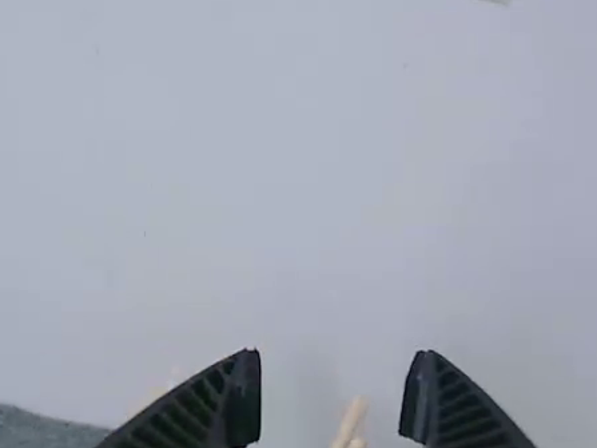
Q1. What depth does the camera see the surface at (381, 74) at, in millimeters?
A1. 295mm.

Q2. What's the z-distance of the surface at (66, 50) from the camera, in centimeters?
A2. 31.0cm.

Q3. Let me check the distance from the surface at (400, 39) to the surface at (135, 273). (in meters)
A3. 0.217m.

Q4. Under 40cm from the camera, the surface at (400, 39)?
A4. Yep.

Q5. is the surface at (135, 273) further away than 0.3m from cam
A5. Yep.

